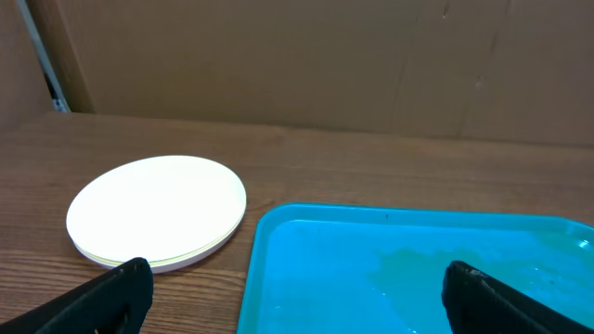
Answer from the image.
[INFO] closer to gripper tips (the plates near (159, 212), the tray near (270, 242)): tray
